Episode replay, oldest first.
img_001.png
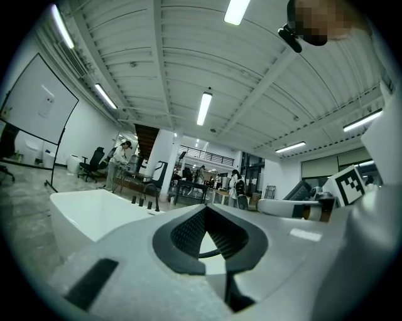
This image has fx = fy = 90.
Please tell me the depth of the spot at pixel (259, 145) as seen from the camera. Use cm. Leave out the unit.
370

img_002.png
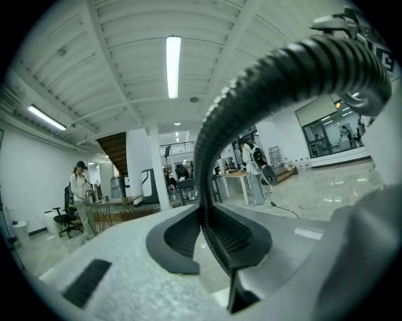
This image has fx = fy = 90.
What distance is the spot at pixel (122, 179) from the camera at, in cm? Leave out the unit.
287

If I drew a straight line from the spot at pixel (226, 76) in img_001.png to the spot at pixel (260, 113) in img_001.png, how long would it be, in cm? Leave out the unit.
128

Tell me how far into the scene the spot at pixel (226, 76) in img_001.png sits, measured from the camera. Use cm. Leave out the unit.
140

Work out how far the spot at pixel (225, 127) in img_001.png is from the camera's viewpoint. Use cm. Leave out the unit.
299

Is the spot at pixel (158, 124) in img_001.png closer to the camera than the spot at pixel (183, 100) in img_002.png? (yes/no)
no

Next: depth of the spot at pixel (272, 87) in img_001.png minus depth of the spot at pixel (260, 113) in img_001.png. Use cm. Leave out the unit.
-75

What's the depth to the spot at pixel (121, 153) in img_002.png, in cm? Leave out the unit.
303

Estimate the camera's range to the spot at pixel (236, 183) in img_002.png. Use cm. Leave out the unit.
360

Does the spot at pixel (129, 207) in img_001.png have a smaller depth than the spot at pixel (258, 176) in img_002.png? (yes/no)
yes

